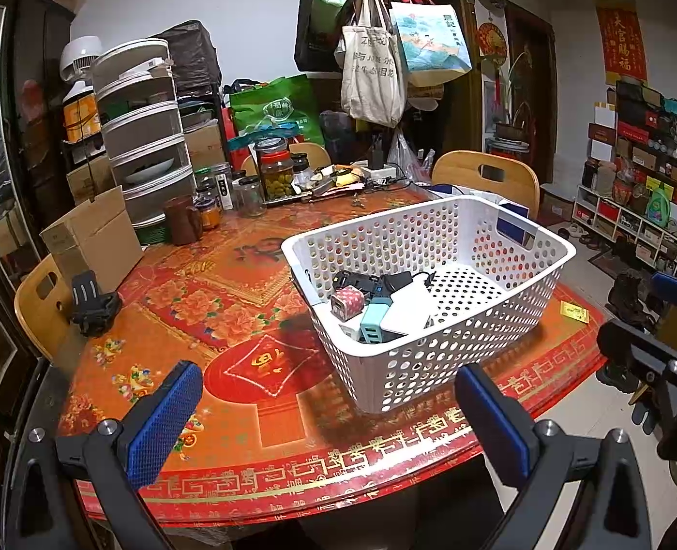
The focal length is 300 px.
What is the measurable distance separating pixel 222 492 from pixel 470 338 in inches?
12.11

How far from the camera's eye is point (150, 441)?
6.5cm

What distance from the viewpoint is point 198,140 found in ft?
3.538

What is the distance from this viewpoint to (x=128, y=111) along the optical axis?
0.625m

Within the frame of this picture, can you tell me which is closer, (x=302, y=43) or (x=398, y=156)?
(x=302, y=43)

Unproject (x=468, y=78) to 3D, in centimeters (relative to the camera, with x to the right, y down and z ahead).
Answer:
(108.4, -163.3, 188.8)

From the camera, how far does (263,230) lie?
0.769 metres

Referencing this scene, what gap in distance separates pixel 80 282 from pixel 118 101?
56.0 centimetres

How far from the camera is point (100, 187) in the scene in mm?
1037

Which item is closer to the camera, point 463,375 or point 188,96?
point 463,375

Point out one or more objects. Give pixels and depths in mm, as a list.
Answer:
- pink cube [347, 304]: 390 mm
- red patterned table [221, 310]: 504 mm
- white perforated basket [521, 243]: 394 mm
- cardboard box [95, 238]: 523 mm
- brown mug [182, 221]: 730 mm
- teal charger [374, 321]: 360 mm

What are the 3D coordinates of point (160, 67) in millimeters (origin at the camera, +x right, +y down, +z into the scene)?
(-508, -606, 585)

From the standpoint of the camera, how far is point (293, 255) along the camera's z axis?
0.352 meters

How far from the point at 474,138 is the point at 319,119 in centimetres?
152.5

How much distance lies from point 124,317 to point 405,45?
1.221 meters

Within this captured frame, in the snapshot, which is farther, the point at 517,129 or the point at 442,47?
the point at 517,129

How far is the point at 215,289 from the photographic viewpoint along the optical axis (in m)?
0.563

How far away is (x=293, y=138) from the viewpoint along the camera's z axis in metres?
1.300
